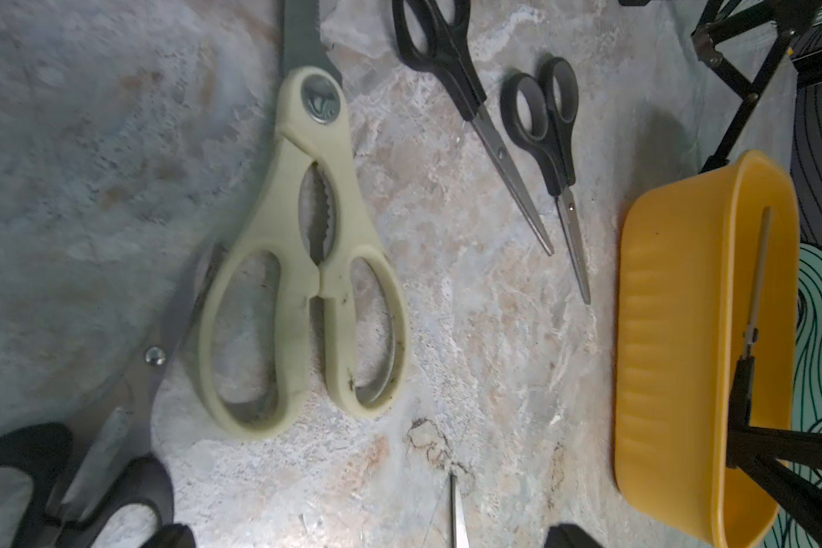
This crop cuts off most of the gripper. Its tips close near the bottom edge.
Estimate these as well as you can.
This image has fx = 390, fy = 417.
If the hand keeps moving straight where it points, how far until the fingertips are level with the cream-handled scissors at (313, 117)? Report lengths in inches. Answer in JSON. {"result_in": 3.5}
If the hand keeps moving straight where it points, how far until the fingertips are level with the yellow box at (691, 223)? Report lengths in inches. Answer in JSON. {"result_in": 6.8}
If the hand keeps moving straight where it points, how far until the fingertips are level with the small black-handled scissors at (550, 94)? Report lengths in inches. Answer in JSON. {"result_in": 7.2}
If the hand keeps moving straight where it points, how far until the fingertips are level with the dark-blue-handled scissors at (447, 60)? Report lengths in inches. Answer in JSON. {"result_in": 5.6}
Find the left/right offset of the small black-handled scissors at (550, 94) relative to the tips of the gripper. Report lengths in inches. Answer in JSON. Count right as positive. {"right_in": 4.0}
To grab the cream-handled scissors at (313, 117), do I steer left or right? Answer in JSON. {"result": "left"}
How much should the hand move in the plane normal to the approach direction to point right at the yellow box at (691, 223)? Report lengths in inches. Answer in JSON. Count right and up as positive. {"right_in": 7.7, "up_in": 1.4}
